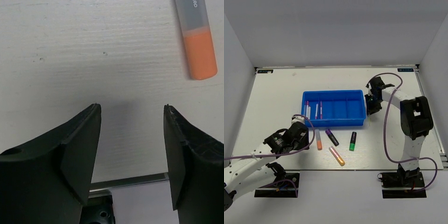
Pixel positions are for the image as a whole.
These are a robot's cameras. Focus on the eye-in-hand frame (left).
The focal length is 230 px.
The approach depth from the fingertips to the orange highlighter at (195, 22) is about 7.9 cm.
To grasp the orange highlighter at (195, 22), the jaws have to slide right.
